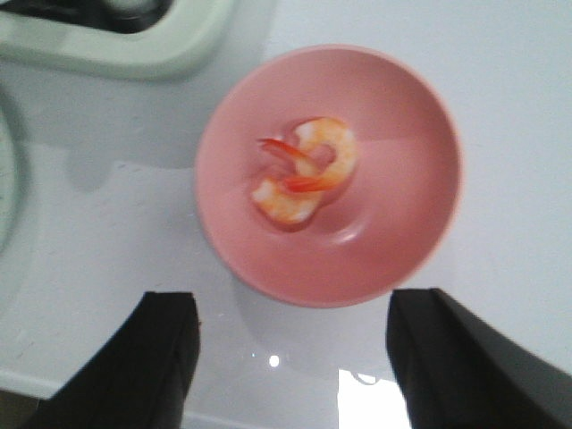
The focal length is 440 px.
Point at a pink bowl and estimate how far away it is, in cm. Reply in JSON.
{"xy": [368, 239], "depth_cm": 25.7}
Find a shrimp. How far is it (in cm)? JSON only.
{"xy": [328, 131], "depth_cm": 26.8}
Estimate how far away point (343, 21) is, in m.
0.303
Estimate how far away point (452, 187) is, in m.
0.221
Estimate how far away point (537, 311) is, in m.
0.261
